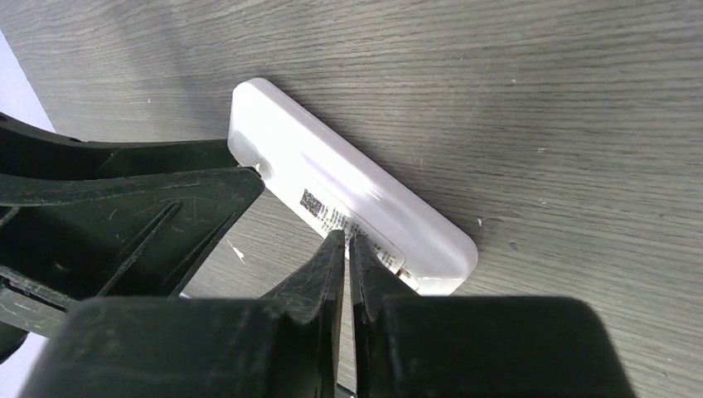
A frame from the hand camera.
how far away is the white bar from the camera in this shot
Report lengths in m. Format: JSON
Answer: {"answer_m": 0.146}
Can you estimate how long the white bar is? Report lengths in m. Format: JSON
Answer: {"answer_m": 0.129}
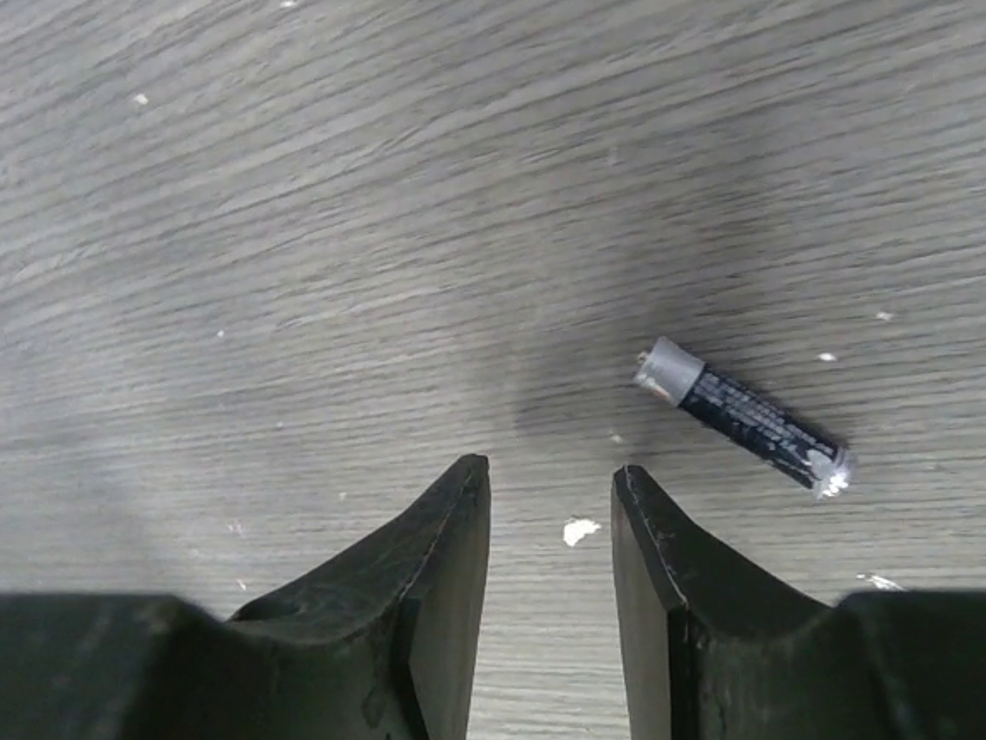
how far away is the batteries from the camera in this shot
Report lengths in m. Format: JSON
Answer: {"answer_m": 0.137}
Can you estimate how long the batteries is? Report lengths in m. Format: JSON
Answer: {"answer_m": 0.045}
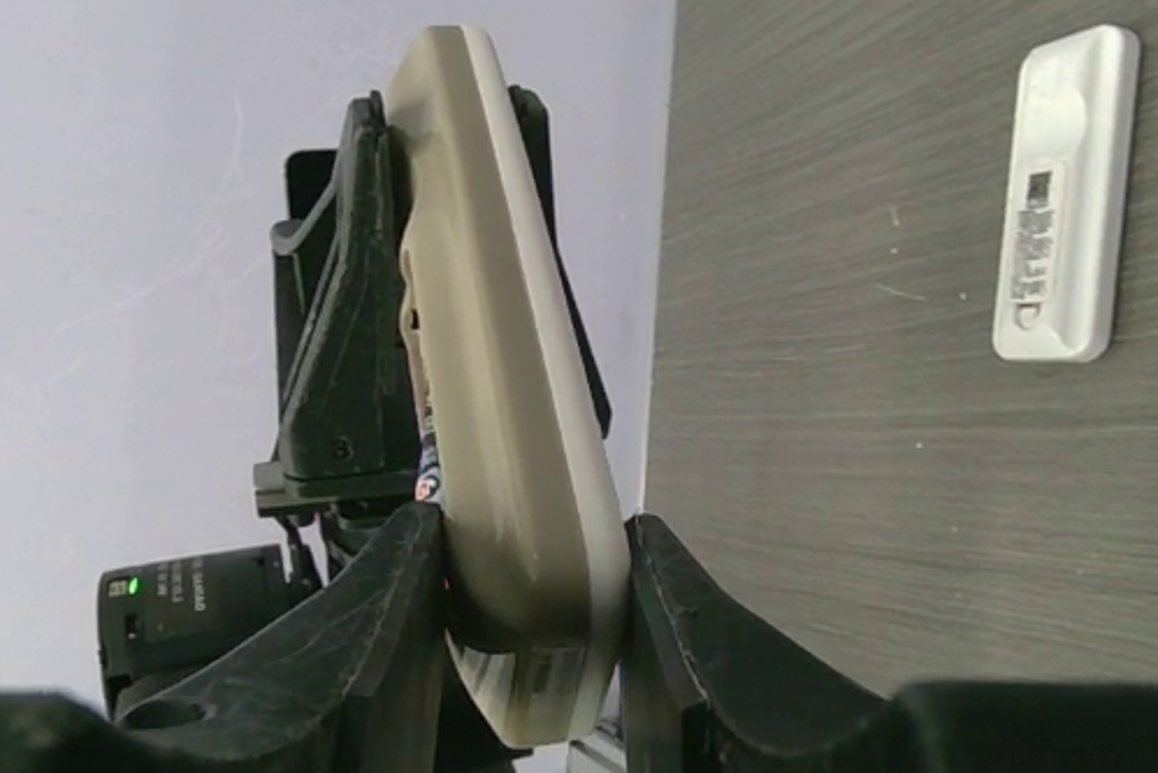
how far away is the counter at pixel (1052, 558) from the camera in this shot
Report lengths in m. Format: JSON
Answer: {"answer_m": 0.405}
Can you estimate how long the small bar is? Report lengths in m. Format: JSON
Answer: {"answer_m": 0.132}
